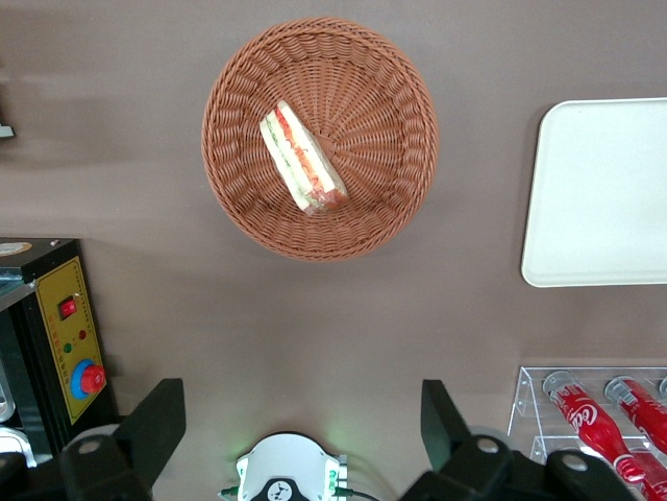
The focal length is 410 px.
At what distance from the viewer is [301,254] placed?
0.547 m

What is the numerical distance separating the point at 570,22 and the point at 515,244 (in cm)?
29.0

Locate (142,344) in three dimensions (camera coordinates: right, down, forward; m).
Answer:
(-0.319, 0.146, 0.661)

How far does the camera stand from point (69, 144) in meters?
0.551

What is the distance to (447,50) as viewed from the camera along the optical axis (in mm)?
508

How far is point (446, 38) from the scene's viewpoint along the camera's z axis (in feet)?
1.651

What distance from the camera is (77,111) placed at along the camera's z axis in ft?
1.759

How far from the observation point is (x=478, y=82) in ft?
1.709

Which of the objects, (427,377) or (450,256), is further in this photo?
(427,377)

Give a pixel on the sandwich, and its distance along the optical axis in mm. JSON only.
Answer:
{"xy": [302, 159], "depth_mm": 463}

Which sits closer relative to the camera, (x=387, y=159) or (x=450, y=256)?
(x=387, y=159)

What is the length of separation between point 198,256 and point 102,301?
0.583ft

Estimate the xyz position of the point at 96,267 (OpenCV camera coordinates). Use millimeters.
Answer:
(-366, 18, 614)

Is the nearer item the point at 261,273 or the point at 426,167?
the point at 426,167

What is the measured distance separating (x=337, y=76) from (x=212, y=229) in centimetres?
27.4

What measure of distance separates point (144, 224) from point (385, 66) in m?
0.400

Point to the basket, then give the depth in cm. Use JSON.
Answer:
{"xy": [395, 198], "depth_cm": 54.3}

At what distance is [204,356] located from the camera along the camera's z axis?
0.668 meters

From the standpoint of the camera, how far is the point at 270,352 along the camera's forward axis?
66.4 centimetres

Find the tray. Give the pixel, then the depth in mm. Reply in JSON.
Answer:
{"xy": [604, 193], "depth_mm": 569}
